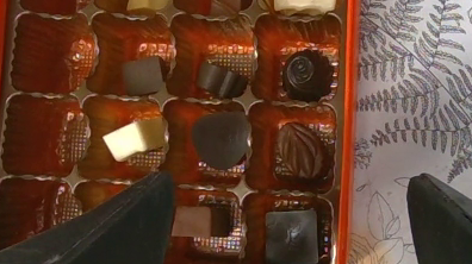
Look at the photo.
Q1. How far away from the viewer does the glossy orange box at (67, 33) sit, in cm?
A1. 29.4 centimetres, roughly.

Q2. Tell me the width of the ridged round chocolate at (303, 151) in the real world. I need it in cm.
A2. I'd put it at 2.4 centimetres.

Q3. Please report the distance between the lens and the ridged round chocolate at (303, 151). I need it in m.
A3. Depth: 0.273 metres.

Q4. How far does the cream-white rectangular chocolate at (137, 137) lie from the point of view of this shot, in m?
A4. 0.266 metres from the camera.

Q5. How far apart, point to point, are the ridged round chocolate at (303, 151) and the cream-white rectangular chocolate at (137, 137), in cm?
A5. approx 8.6 centimetres

